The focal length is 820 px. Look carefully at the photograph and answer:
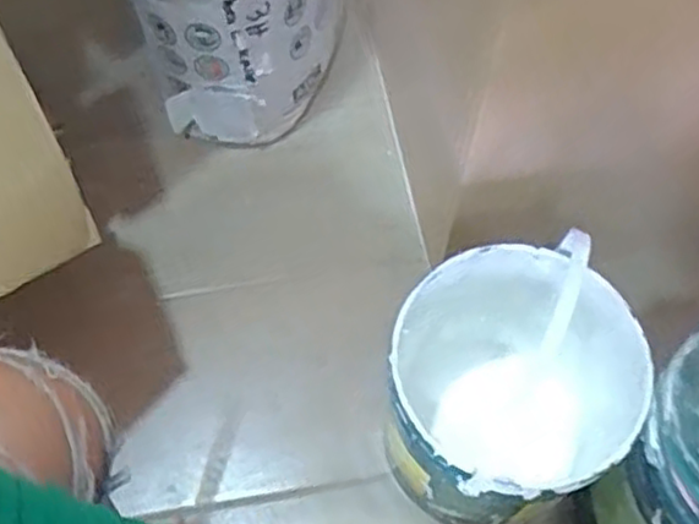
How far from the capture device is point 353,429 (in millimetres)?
720

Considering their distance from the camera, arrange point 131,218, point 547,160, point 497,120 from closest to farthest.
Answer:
1. point 497,120
2. point 547,160
3. point 131,218

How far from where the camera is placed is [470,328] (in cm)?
69.0

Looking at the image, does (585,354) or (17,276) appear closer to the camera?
(17,276)

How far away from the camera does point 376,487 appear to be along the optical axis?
71.8cm

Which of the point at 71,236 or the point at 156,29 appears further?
the point at 156,29

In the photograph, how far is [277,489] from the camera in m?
0.715

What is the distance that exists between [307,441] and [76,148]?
0.399m

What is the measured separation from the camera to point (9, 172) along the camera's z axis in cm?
49.9

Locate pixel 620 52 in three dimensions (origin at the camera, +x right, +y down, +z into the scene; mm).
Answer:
(180, -140, 553)

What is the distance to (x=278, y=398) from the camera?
716 mm

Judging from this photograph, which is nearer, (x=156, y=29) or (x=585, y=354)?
(x=585, y=354)

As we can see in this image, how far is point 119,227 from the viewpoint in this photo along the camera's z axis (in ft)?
2.713

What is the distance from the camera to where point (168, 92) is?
0.818 m

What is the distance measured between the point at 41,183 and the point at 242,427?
0.983ft

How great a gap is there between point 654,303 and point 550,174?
0.238 meters

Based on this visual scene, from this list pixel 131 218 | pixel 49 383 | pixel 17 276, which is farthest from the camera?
pixel 131 218

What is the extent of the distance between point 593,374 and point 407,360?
6.11 inches

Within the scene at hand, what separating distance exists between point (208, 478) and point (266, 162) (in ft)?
1.090

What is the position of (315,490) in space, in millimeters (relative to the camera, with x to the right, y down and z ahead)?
(-30, 200, 718)

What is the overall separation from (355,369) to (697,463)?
0.310 m

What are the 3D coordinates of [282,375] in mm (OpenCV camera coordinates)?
(-59, 99, 718)

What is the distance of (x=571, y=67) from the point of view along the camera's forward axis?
0.552 meters
